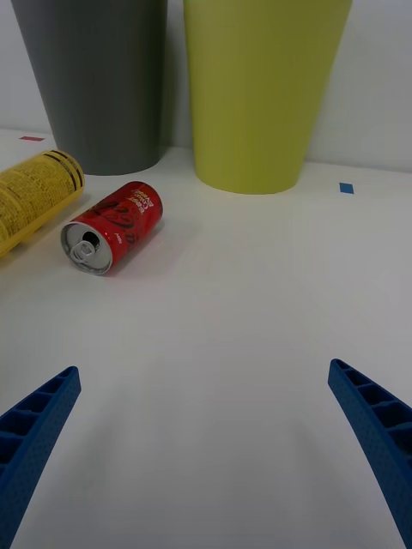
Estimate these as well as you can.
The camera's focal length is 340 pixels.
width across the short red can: 0.052 m
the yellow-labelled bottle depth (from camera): 0.326 m
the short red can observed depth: 0.293 m
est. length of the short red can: 0.110 m
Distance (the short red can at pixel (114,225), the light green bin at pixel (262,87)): 0.231 m
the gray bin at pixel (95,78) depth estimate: 0.407 m
